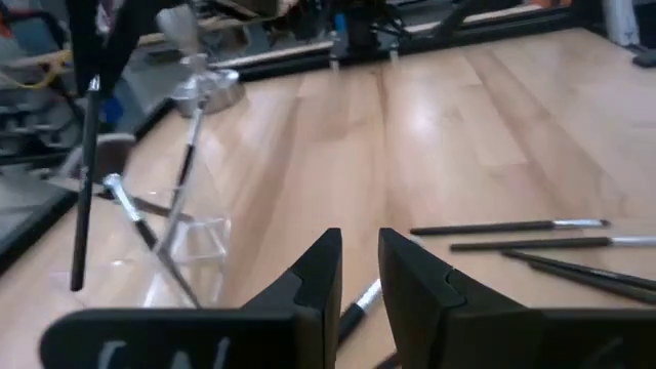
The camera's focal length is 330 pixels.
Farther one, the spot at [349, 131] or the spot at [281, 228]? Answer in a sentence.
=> When the spot at [349, 131] and the spot at [281, 228] are compared by camera distance, the farther is the spot at [349, 131].
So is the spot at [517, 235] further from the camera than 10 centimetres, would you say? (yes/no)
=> yes
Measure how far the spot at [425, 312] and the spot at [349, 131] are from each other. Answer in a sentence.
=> Between the spot at [425, 312] and the spot at [349, 131], the distance is 36.2 centimetres.
